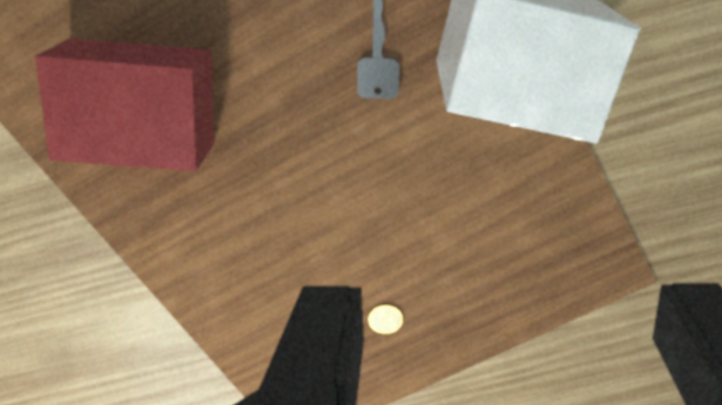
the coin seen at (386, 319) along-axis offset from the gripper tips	0.244 m.
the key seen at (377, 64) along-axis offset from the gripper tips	0.241 m.
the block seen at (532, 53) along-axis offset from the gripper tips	0.166 m.
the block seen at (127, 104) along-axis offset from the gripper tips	0.206 m.
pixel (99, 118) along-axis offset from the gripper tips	0.205 m.
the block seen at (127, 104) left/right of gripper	Left.
